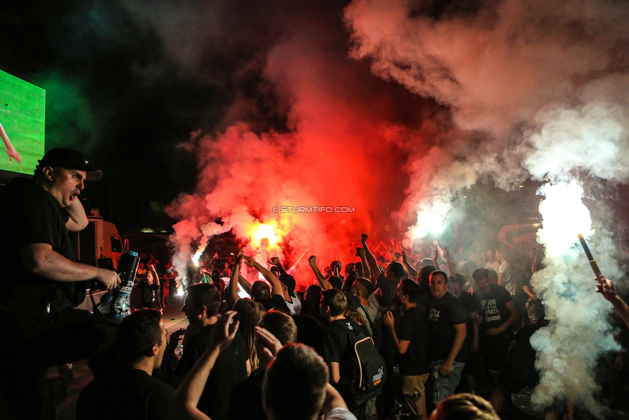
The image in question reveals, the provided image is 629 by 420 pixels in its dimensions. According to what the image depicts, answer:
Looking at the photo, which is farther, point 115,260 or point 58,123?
point 115,260

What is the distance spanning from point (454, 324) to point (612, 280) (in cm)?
209

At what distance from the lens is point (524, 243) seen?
14.0 meters

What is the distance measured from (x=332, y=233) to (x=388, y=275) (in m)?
13.3

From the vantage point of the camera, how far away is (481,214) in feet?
57.9

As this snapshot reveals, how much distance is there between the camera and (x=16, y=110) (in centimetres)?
880

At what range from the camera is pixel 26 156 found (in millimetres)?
9188

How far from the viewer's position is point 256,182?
1698 cm

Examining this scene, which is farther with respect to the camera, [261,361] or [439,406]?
[261,361]

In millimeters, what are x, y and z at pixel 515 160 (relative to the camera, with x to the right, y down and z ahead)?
(5955, -1453, 11258)

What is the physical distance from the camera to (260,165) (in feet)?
55.9

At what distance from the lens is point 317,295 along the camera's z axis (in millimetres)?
5770

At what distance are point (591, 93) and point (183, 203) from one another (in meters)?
16.4

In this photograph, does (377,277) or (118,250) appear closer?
(377,277)

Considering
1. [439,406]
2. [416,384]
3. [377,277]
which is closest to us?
[439,406]

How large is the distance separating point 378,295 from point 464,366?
162cm

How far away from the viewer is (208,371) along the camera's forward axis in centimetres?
187

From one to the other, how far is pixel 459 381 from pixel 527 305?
219 centimetres

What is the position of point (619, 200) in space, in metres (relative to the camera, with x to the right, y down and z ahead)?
(6.48, -0.19, 8.08)

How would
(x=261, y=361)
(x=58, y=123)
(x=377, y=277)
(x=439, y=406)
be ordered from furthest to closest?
(x=58, y=123), (x=377, y=277), (x=261, y=361), (x=439, y=406)

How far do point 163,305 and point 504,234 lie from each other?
14457mm

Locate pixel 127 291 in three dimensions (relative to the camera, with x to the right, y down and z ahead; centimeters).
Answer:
(-130, 57, 264)

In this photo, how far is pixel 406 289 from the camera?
453 cm
